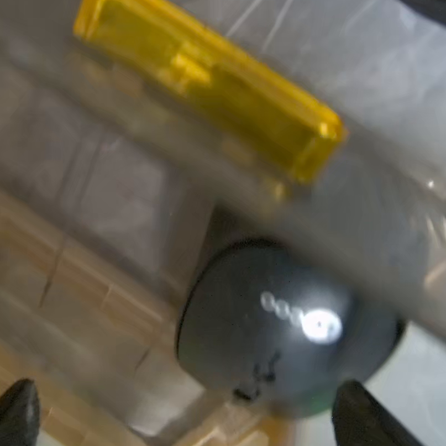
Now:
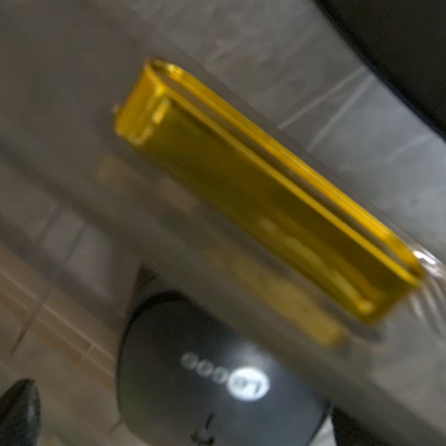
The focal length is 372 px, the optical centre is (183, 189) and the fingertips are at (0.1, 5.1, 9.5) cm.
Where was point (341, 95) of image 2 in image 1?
out of view
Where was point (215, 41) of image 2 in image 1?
out of view
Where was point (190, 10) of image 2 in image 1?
out of view
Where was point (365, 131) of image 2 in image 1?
[321, 4]
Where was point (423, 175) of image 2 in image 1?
[380, 39]
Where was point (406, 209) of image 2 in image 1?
[367, 79]
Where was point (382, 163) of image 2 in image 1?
[339, 35]
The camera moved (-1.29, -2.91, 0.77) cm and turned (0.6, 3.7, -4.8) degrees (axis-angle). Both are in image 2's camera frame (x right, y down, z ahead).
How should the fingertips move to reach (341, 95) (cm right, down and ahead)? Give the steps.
In image 1: out of view, so can't triangulate
Depth ≈ 9.6 cm
Right of the camera = (x − centre x) × depth ÷ focal length = (341 − 183) × 9.6 ÷ 372 = 4.1 cm
Down from the camera = (y − centre y) × depth ÷ focal length = (95 − 189) × 9.6 ÷ 372 = -2.4 cm
Offset = (right, down, depth) − fingertips = (4.1, -2.4, 9.6) − (0.1, 5.1, 9.5) = (4.0, -7.5, 0.1) cm
If I closed now, would that point be between the fingertips? no
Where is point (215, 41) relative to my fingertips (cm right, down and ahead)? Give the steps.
In image 1: out of view, so can't triangulate
Depth ≈ 10.1 cm
Right of the camera ≈ 0.9 cm
Down from the camera ≈ -3.7 cm
Offset = (right, down, depth) − fingertips = (0.9, -3.7, 10.1) − (0.1, 5.1, 9.5) = (0.8, -8.8, 0.6) cm
If I closed now, would that point be between the fingertips? no
